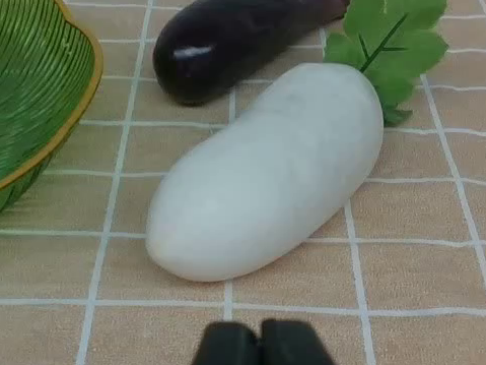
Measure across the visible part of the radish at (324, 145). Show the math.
Real size ≈ 5.2 cm
Edge pixels: (269, 87), (362, 184)
Size in the image = √((362 - 269)² + (184 - 87)²) = 134 px
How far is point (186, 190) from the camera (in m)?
0.313
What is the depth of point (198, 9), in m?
0.431
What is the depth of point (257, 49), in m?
0.443
